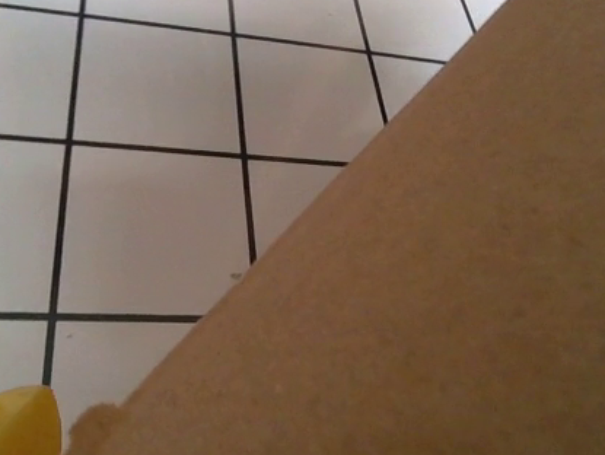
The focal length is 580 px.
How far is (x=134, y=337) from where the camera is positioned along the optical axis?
26.7 centimetres

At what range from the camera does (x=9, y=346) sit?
24.6 cm

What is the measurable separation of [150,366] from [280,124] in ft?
0.555

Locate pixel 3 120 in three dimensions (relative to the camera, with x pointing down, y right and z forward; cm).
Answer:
(-5.8, -16.3, 29.7)

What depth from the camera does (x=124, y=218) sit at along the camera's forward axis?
0.294 meters

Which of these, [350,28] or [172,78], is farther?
[350,28]

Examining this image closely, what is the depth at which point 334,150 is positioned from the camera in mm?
362

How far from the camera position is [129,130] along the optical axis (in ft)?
1.050

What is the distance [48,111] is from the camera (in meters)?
0.308

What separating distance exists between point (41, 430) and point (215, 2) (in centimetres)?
36.1

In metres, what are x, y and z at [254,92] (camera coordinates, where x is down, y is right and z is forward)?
(-0.086, -0.031, 0.364)

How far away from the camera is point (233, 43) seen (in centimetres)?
37.9

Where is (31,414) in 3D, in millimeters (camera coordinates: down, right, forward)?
(27, -39, 80)

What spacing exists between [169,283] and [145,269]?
14 millimetres

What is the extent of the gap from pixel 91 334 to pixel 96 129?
11.9cm

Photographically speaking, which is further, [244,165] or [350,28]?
[350,28]

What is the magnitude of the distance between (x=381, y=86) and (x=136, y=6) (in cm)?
17.5

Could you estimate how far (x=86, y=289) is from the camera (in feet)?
0.884

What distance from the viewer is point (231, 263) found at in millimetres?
302

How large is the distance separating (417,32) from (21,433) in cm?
42.8
